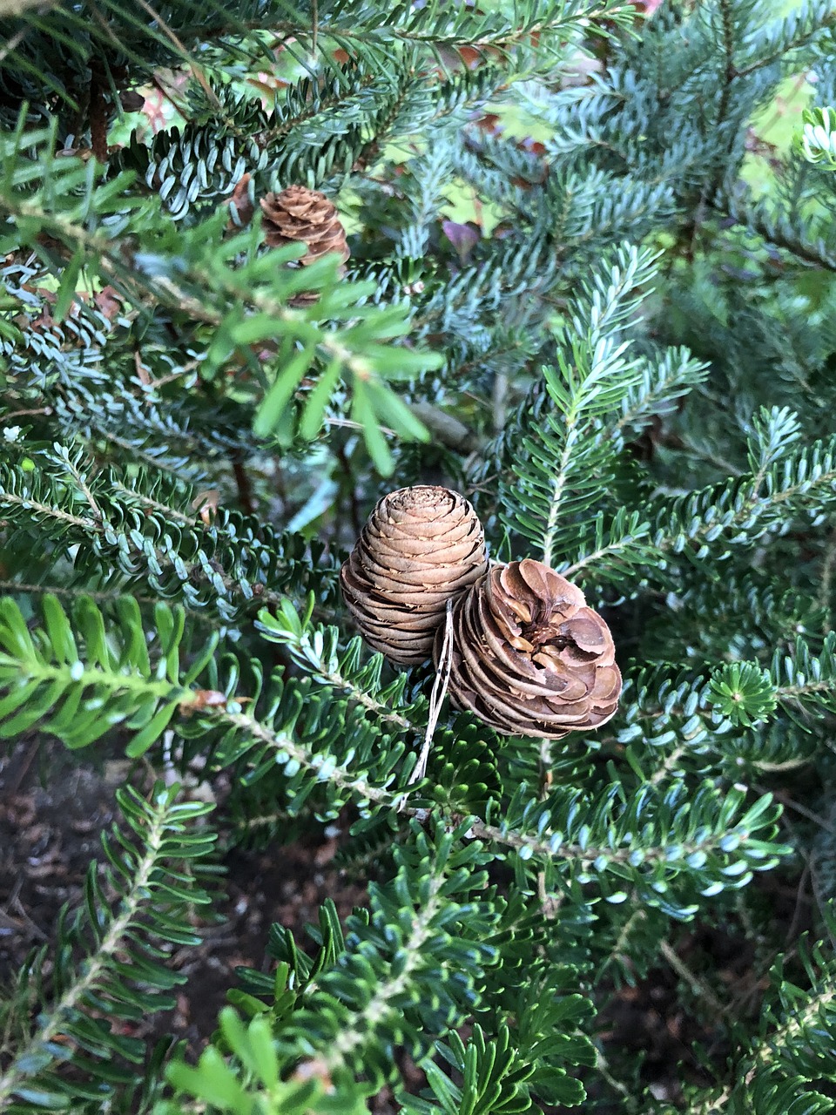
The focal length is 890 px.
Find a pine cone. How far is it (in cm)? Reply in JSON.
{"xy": [530, 655], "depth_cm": 22.9}
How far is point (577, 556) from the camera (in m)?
0.28
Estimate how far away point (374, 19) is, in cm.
24.6
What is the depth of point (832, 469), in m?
0.27
